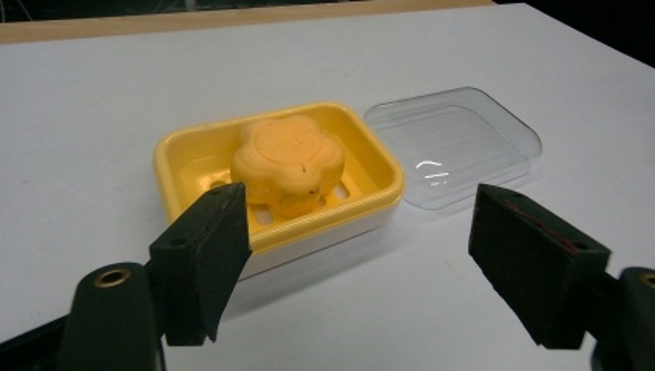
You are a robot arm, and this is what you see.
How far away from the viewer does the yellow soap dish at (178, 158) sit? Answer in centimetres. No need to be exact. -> 20 cm
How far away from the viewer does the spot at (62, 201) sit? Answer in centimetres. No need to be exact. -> 20 cm
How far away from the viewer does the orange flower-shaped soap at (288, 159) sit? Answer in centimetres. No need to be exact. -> 18 cm
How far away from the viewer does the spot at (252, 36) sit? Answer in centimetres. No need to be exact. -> 36 cm
